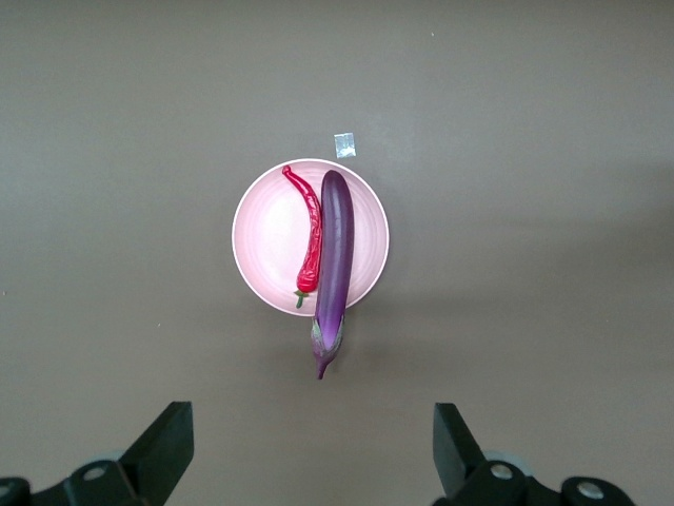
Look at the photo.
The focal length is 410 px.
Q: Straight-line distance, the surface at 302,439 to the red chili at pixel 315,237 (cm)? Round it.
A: 28 cm
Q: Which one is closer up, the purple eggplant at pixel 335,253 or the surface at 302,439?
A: The purple eggplant at pixel 335,253.
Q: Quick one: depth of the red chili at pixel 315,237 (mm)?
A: I'd estimate 508 mm.
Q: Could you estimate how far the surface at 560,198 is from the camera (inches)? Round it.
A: That's 20 in.
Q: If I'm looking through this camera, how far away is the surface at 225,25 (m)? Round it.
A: Its depth is about 0.51 m.
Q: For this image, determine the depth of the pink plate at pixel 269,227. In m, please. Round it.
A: 0.52 m, roughly.
